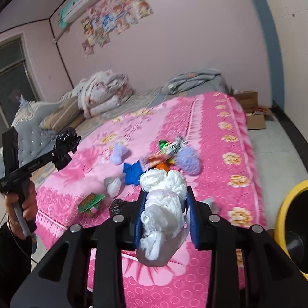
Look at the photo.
<question>Work out whether the purple fluffy ball at 187,161 or the pink flowered bedspread at 213,132 is the more distant one.
(1) the pink flowered bedspread (2) the purple fluffy ball</question>
<answer>(1)</answer>
<question>I'm trying to figure out if the blue cloth at 194,79 or the green wrapper at 90,202 is closer to the camera. Which?
(1) the blue cloth (2) the green wrapper</question>
<answer>(2)</answer>
<question>Please report the distance between the lens and the surface at 261,196.
(1) 26.1 cm (2) 13.7 cm</question>
<answer>(1)</answer>
<question>Identify the one closer to the camera: the surface at 262,66 or the surface at 206,114.
(1) the surface at 262,66 (2) the surface at 206,114</question>
<answer>(2)</answer>
<question>What is the direct line distance between the purple fluffy ball at 187,161 and the pink flowered bedspread at 213,132?
(1) 20.4 cm (2) 72.7 cm (3) 31.1 cm (4) 47.6 cm</question>
<answer>(1)</answer>
<question>Is the surface at 127,140 nearer to the camera than the surface at 149,159, or the other way round?
(1) the surface at 127,140 (2) the surface at 149,159</question>
<answer>(2)</answer>
<question>Which is closer to where the photo was taken from, the surface at 234,54 or the surface at 288,106?
(1) the surface at 288,106 (2) the surface at 234,54</question>
<answer>(1)</answer>
